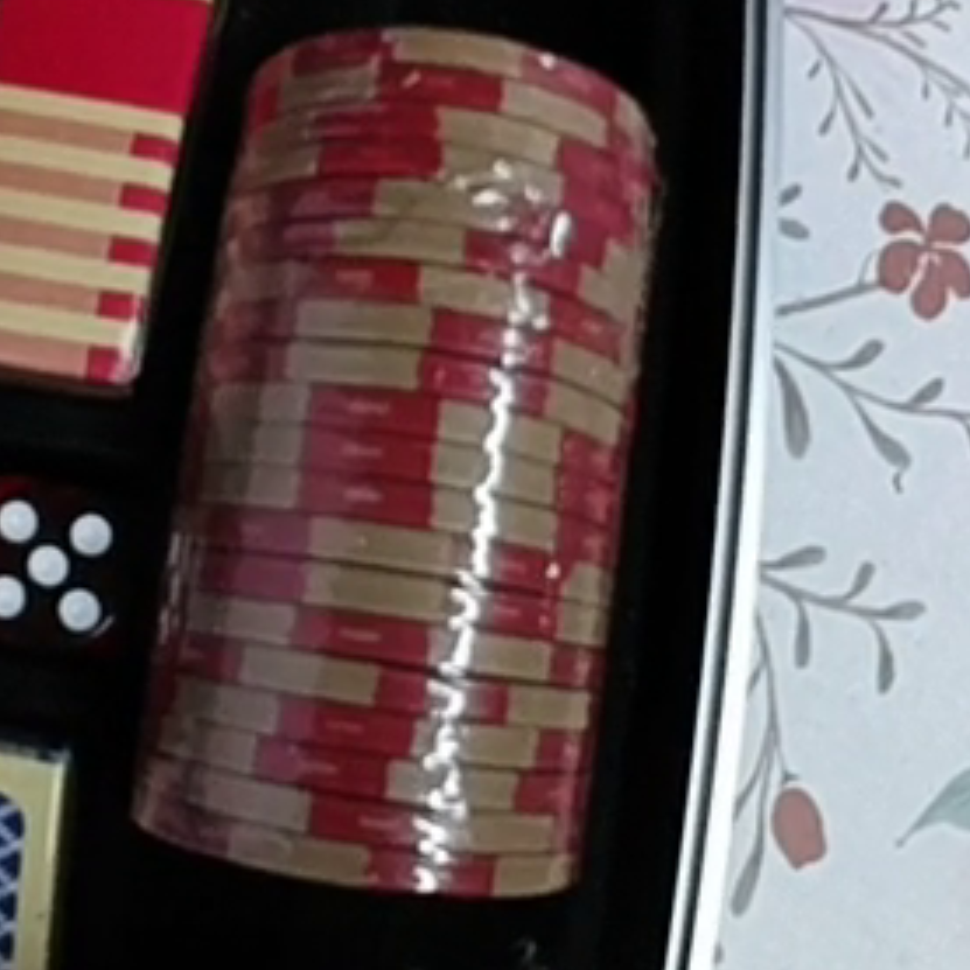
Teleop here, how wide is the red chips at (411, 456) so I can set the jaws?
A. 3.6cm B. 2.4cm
A

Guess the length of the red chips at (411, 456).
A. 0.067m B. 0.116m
A

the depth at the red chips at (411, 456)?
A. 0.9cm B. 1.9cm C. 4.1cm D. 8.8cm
D

